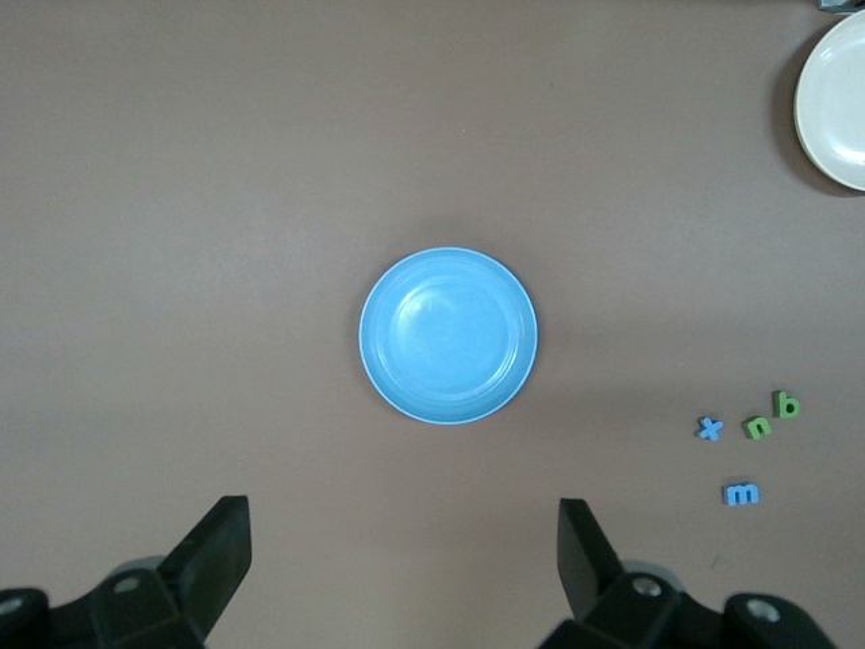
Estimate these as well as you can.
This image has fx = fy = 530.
- What left-right and up-down translation of the end effector aligns it with the blue plate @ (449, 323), leaving depth alone?
- 24 mm right, 31 mm up
- What's the approach distance from the fingertips to the blue plate?
- 447 mm
